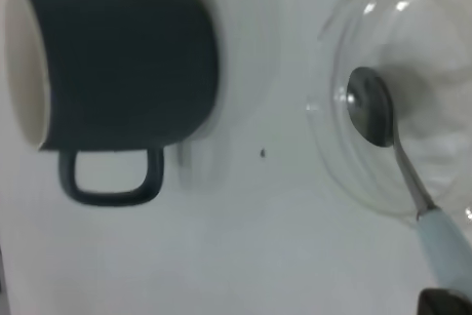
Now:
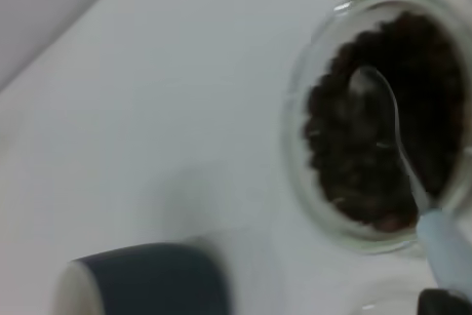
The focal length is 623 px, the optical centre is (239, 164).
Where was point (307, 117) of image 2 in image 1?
out of view
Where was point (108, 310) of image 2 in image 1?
[51, 35]
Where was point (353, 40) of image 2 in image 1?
out of view
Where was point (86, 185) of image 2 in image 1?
out of view
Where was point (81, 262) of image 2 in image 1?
out of view
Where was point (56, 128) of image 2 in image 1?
out of view
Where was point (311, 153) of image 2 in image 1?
out of view
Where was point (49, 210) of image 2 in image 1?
out of view
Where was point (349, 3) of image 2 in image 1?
out of view
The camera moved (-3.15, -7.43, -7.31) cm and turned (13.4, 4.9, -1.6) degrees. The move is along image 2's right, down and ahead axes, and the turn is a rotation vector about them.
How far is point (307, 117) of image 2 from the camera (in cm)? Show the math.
In image 1: out of view, so can't triangulate
Depth ≈ 24.3 cm
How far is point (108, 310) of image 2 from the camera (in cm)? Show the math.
In image 1: (51, 35)
Lens distortion: small
With the camera's turn undone = (51, 35) rotated by (-13.4, -4.9, 1.6) degrees = (-2, 175)
Parallax in y = 175 - 310 = -135 px
Pixels from centre = 175 - 164 = 11 px
Depth = (focal length · move down - pixels from centre · move ahead) / parallax = (623 · (-7.43) - 11 · (-7.31)) / (-135) = (-4628.89 - (-80.41)) / (-135) = -4548.48 / (-135) = 33.7 cm
